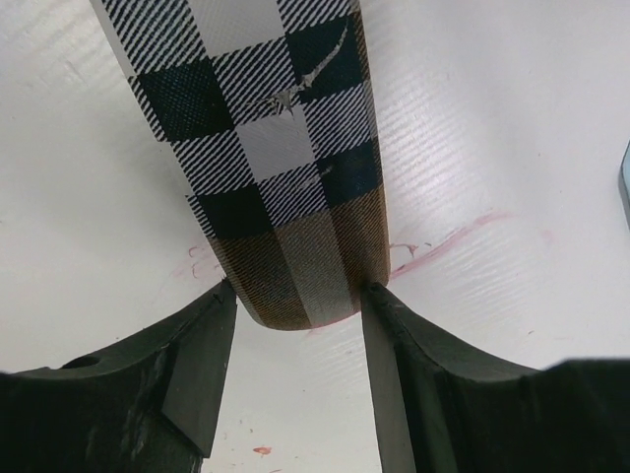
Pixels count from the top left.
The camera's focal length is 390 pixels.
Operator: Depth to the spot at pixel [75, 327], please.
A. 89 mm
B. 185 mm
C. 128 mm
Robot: B
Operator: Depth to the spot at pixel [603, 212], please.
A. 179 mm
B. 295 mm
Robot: A
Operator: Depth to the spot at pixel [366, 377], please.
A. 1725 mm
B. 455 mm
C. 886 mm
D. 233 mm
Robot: D
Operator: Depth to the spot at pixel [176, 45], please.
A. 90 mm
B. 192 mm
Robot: A
